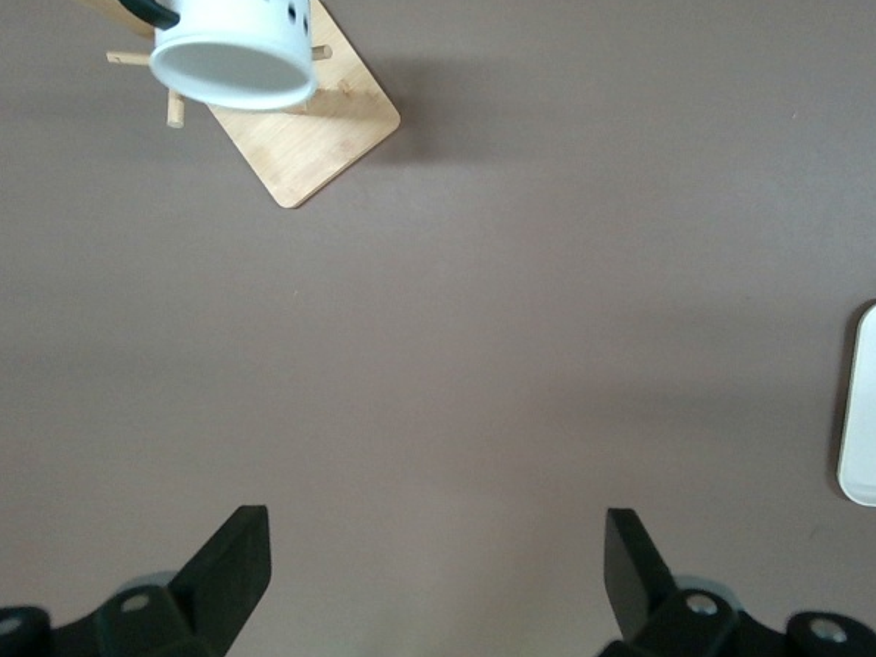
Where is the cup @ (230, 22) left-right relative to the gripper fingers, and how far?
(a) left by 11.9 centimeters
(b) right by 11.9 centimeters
(a) left by 11.9 centimeters
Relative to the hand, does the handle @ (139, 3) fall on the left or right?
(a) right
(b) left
(b) left
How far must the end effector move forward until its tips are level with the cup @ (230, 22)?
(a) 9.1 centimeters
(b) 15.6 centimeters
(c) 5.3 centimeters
(b) 15.6 centimeters
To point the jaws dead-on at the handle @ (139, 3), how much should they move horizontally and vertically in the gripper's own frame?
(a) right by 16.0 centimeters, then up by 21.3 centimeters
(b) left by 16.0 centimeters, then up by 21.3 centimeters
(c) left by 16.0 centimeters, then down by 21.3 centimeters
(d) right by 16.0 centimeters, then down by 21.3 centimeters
(b) left by 16.0 centimeters, then up by 21.3 centimeters
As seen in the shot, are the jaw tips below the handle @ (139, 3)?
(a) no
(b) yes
(b) yes
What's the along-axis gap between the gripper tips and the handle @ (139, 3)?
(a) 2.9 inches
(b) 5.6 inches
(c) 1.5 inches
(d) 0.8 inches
(b) 5.6 inches
